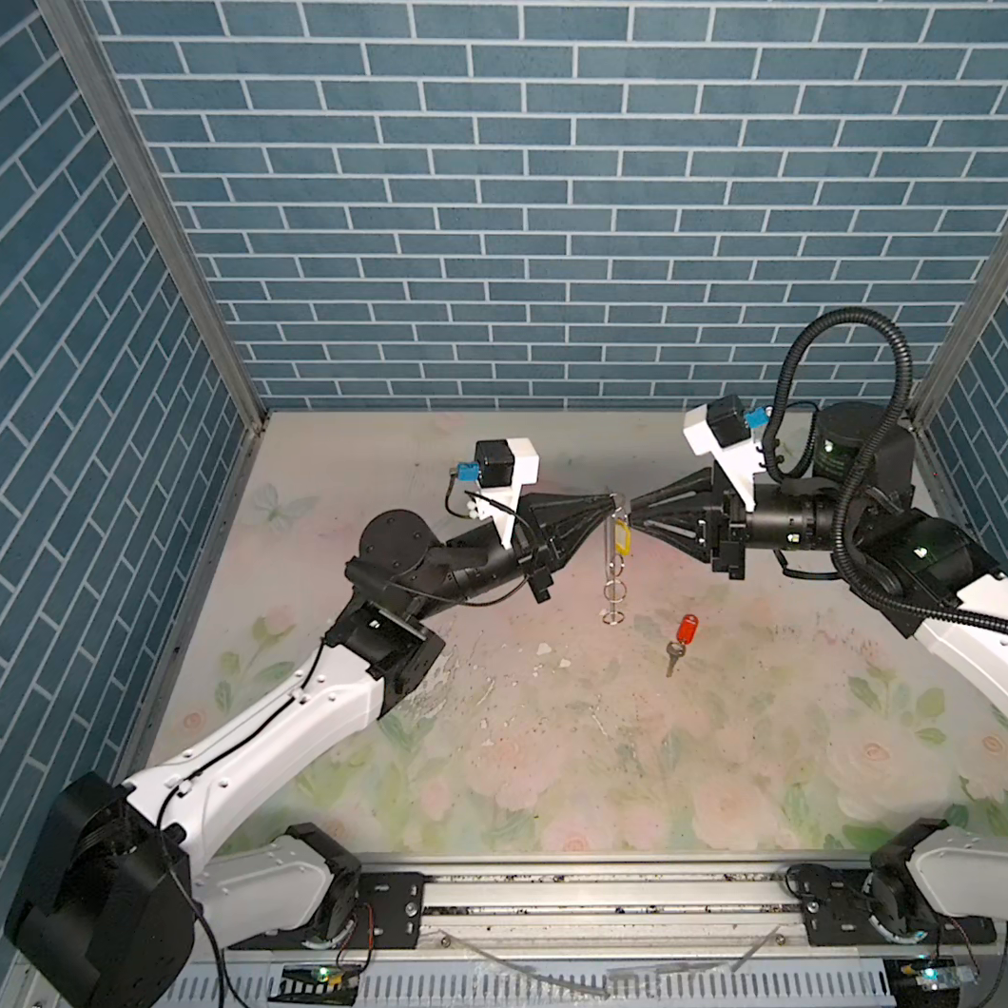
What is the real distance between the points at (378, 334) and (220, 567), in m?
0.432
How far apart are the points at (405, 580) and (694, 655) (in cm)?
53.1
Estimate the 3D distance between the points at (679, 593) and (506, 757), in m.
0.332
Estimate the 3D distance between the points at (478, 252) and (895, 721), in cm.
85.5
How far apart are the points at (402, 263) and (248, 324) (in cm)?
29.1
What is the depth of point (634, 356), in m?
1.181
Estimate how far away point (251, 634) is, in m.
0.965
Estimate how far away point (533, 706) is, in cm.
90.2
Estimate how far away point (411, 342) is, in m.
1.159
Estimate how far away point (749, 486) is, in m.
0.589
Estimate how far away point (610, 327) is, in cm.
113.4
